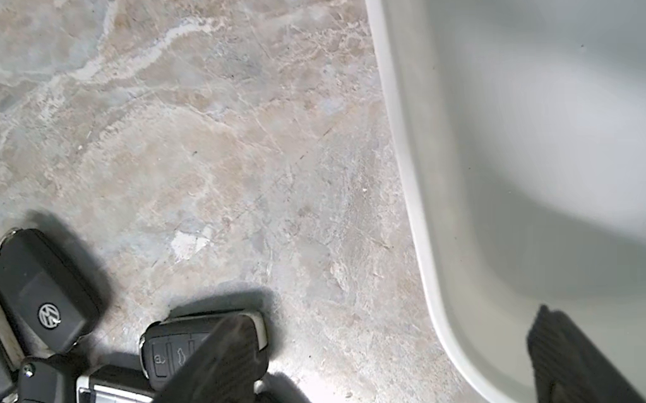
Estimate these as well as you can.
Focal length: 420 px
Is the spot at 316,40 located more distant from the camera compared to the spot at 554,73?
yes
Estimate depth: the spot at 640,70.
0.175 m
Which is the more faraway one, the spot at 594,366 or the spot at 590,301?
the spot at 590,301
the depth at the spot at 124,70?
0.249 m
Camera distance of the spot at 382,279?
0.213 m
Estimate how far the spot at 554,73 lies from the spot at 640,70 in the physical scene.
0.038 m
